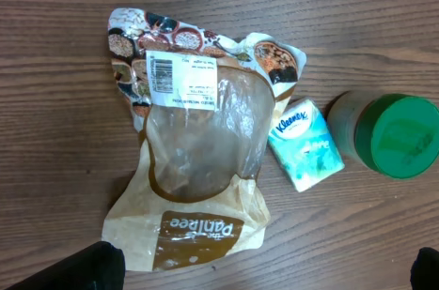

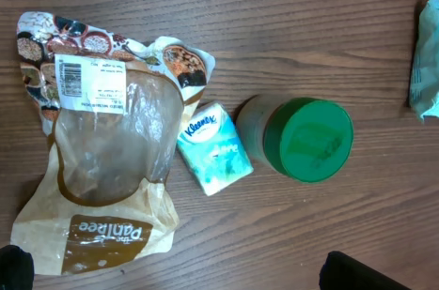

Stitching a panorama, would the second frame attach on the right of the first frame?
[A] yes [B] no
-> [A]
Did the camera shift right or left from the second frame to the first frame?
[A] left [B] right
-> [A]
